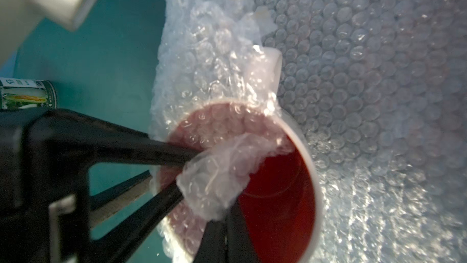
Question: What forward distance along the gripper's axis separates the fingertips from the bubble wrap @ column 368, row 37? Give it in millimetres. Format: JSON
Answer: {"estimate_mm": 69}

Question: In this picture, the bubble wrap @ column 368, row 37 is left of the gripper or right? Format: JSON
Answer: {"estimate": "right"}

